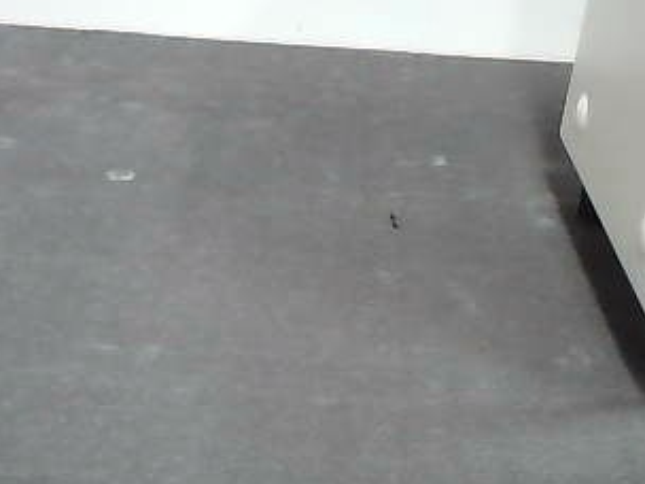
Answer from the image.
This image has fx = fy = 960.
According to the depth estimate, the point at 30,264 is 424 mm from the camera.
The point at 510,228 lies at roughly 485 mm from the camera.
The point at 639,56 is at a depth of 390 mm.
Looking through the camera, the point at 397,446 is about 327 mm away.
